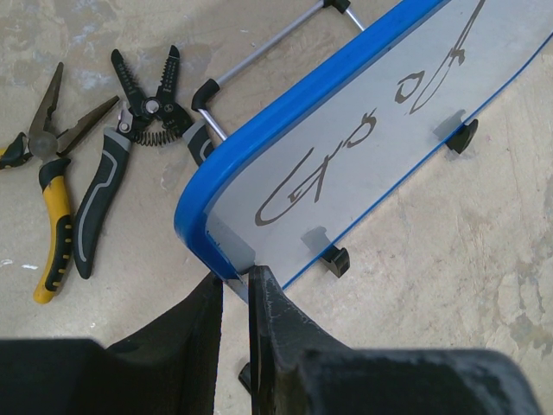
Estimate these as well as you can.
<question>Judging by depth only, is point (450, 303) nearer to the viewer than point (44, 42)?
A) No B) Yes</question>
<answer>A</answer>
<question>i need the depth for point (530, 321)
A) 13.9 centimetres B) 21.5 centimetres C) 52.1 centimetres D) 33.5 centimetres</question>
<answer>D</answer>
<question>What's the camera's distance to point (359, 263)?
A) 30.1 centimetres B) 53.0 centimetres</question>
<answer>A</answer>
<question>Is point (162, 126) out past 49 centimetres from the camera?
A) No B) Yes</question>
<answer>A</answer>
